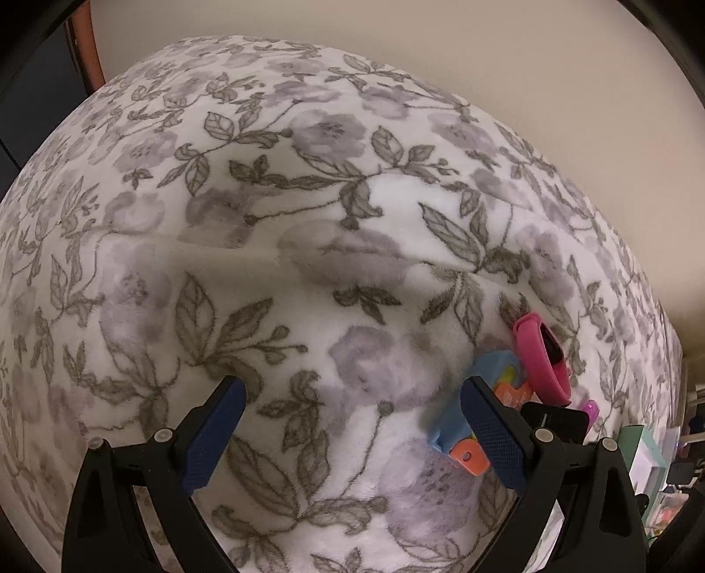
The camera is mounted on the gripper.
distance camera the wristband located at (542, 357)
Maybe 0.123m.

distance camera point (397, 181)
Maybe 0.176m.

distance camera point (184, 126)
Maybe 0.172m.

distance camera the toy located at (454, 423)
Maybe 0.119m.

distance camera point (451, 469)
Maybe 0.127m.

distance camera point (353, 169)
Maybe 0.176m.

